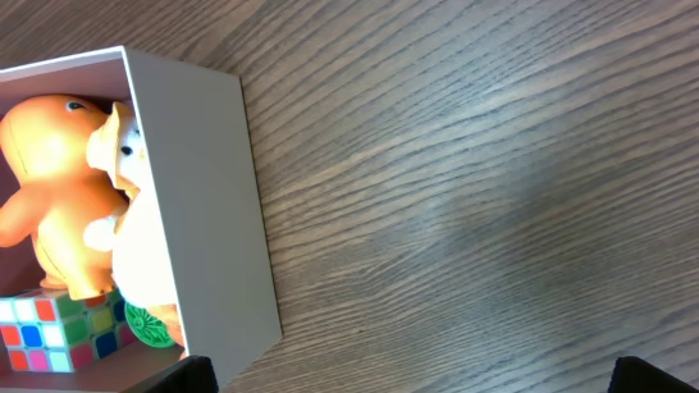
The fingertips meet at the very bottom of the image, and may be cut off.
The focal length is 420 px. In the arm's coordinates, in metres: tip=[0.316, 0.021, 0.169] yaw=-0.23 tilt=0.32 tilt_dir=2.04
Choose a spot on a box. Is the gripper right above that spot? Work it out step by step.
Box: pixel (186, 96)
Spot straight below the gripper: (465, 232)
Gap right in the image ≈ -0.155 m
Gap up in the image ≈ 0.082 m
Image right, in the arm's axes = (cos(yaw), sin(yaw)) = (cos(-0.23), sin(-0.23)) = (0.974, -0.228)
Image up, in the arm's axes = (-sin(yaw), cos(yaw)) = (0.228, 0.974)
Move = gap right × image right + gap up × image up = -0.155 × (0.974, -0.228) + 0.082 × (0.228, 0.974) = (-0.132, 0.115) m
Goal = tip + move = (0.316, 0.021) + (-0.132, 0.115) = (0.184, 0.136) m
Length of the move = √((-0.132)² + 0.115²) = 0.175 m
Lined up (within 0.02 m)? 0.175 ≥ 0.02, so no
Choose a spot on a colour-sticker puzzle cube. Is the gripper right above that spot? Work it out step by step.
Colour-sticker puzzle cube: pixel (60, 332)
Spot straight below the gripper: (465, 232)
Gap right in the image ≈ -0.269 m
Gap up in the image ≈ -0.070 m
Image right, in the arm's axes = (cos(yaw), sin(yaw)) = (cos(-0.23), sin(-0.23)) = (0.974, -0.228)
Image up, in the arm's axes = (-sin(yaw), cos(yaw)) = (0.228, 0.974)
Move = gap right × image right + gap up × image up = -0.269 × (0.974, -0.228) + (-0.070) × (0.228, 0.974) = (-0.278, -0.007) m
Goal = tip + move = (0.316, 0.021) + (-0.278, -0.007) = (0.038, 0.014) m
Length of the move = √((-0.278)² + (-0.007)²) = 0.278 m
Lined up (within 0.02 m)? 0.278 ≥ 0.02, so no
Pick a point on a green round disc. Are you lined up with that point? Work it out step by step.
Green round disc: pixel (149, 328)
Spot straight below the gripper: (465, 232)
Gap right in the image ≈ -0.226 m
Gap up in the image ≈ -0.076 m
Image right, in the arm's axes = (cos(yaw), sin(yaw)) = (cos(-0.23), sin(-0.23)) = (0.974, -0.228)
Image up, in the arm's axes = (-sin(yaw), cos(yaw)) = (0.228, 0.974)
Move = gap right × image right + gap up × image up = -0.226 × (0.974, -0.228) + (-0.076) × (0.228, 0.974) = (-0.237, -0.022) m
Goal = tip + move = (0.316, 0.021) + (-0.237, -0.022) = (0.079, -0.001) m
Length of the move = √((-0.237)² + (-0.022)²) = 0.238 m
Lined up (within 0.02 m)? 0.238 ≥ 0.02, so no
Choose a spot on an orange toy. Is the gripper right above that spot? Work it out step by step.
Orange toy: pixel (67, 196)
Spot straight below the gripper: (465, 232)
Gap right in the image ≈ -0.254 m
Gap up in the image ≈ 0.023 m
Image right, in the arm's axes = (cos(yaw), sin(yaw)) = (cos(-0.23), sin(-0.23)) = (0.974, -0.228)
Image up, in the arm's axes = (-sin(yaw), cos(yaw)) = (0.228, 0.974)
Move = gap right × image right + gap up × image up = -0.254 × (0.974, -0.228) + 0.023 × (0.228, 0.974) = (-0.242, 0.080) m
Goal = tip + move = (0.316, 0.021) + (-0.242, 0.080) = (0.074, 0.101) m
Length of the move = √((-0.242)² + 0.080²) = 0.255 m
Lined up (within 0.02 m)? 0.255 ≥ 0.02, so no
